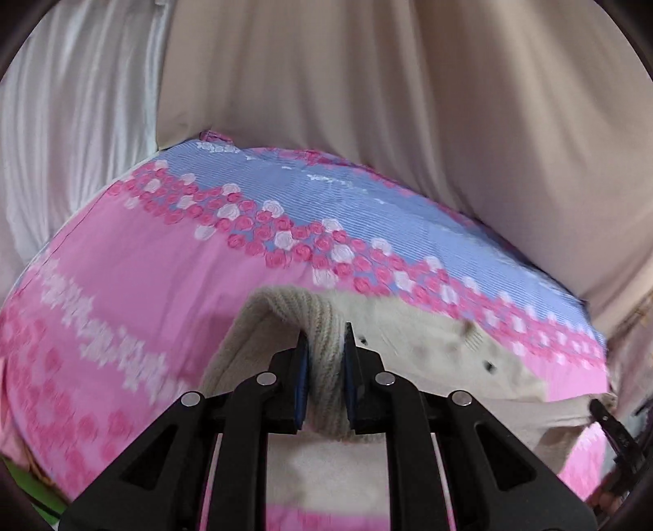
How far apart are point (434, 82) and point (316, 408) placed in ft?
1.675

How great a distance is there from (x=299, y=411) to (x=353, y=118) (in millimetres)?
558

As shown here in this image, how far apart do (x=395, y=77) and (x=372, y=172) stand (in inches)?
10.05

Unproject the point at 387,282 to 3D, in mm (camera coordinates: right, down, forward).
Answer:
(92, 24, 368)

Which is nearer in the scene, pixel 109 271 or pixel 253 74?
pixel 109 271

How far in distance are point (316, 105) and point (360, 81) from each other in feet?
0.362

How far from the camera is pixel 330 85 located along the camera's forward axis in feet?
1.383

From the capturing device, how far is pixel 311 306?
11.6 centimetres

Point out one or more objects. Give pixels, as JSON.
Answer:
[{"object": "cream knit sweater", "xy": [424, 343]}]

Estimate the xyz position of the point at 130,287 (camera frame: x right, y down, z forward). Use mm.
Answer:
(-256, 28, 257)

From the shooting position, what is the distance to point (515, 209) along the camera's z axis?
1.434ft

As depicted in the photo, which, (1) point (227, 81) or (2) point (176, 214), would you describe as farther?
(1) point (227, 81)

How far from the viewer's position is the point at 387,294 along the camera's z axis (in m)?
0.353

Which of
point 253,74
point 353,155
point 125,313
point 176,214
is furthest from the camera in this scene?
point 353,155

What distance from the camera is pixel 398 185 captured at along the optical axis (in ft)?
1.902

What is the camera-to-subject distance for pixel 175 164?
42.5cm

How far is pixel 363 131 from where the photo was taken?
0.500 meters

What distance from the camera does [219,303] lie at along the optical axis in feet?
0.921
